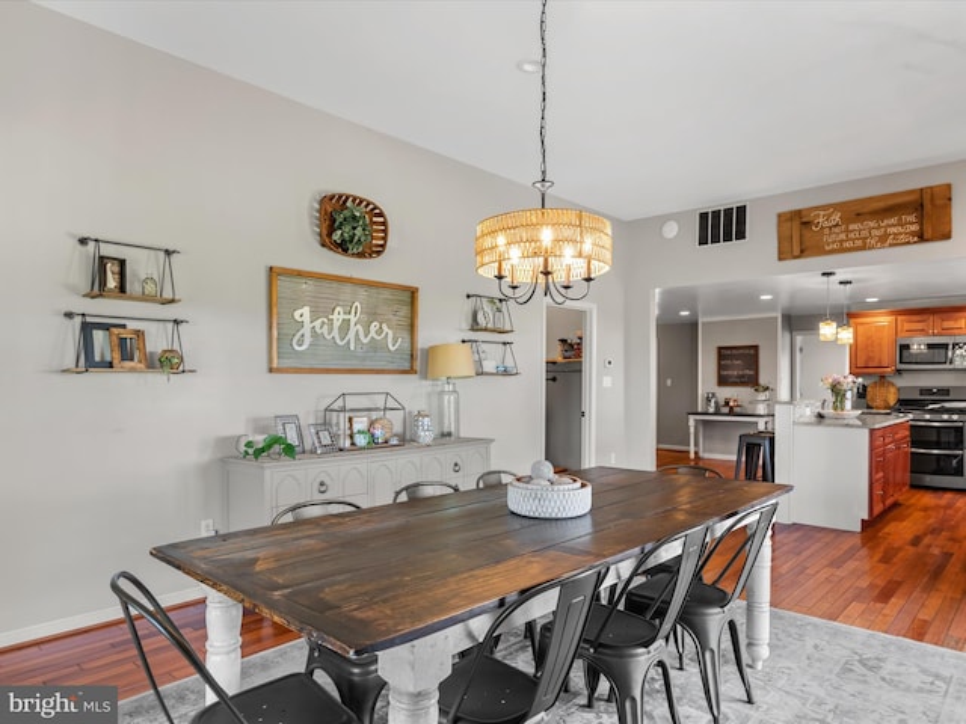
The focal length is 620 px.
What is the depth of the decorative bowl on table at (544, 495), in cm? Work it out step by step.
Edges: (506, 498), (592, 498)
Real size ≈ 31.7 cm
Size in pixels = 592 - 506 = 86 px
Distance from the camera = focal length × real size / size in pixels = 620 × 31.7 / 86 = 228.5 cm
